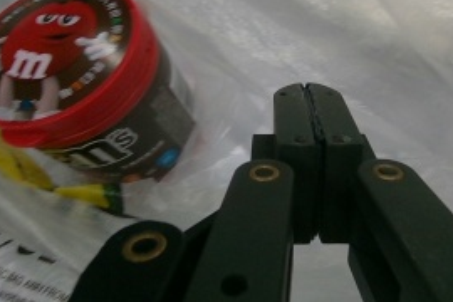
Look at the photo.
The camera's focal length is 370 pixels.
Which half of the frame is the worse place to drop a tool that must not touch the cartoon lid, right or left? Left
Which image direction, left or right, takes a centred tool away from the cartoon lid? Right
